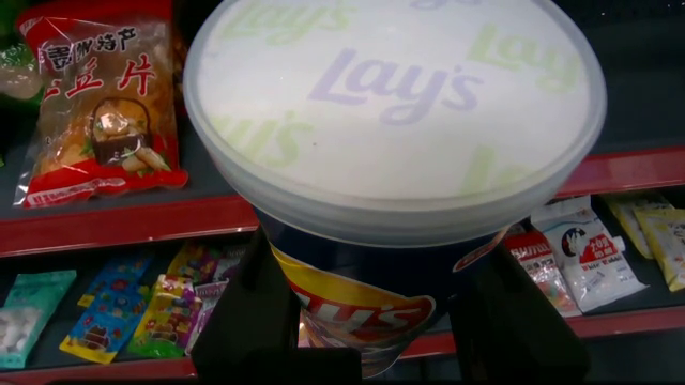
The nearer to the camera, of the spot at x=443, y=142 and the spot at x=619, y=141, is the spot at x=443, y=142.
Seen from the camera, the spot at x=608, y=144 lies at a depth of 327 mm.
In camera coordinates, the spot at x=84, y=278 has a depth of 772 mm.
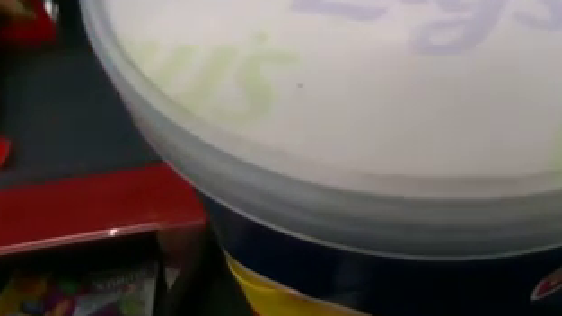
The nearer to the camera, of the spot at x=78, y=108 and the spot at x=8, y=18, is the spot at x=78, y=108.
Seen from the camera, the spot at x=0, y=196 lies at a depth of 340 mm.
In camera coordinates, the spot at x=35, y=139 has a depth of 370 mm.
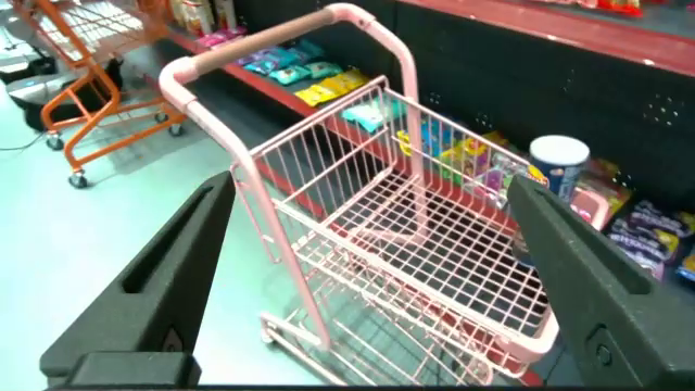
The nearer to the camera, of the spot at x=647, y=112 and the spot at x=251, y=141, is the spot at x=647, y=112.
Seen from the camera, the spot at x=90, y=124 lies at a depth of 1556 mm.
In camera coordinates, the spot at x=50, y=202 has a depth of 1575 mm.
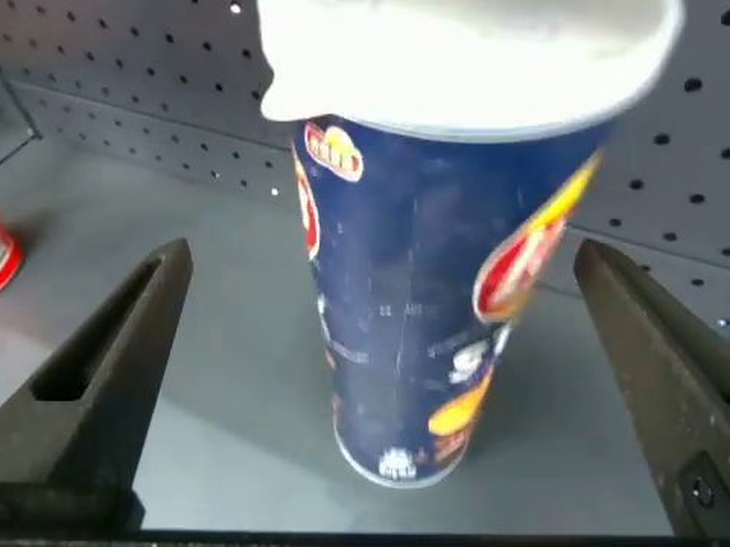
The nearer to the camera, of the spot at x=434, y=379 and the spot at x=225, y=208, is the spot at x=434, y=379.
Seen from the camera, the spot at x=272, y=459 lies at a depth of 234 mm.
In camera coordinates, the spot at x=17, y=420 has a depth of 70 mm.
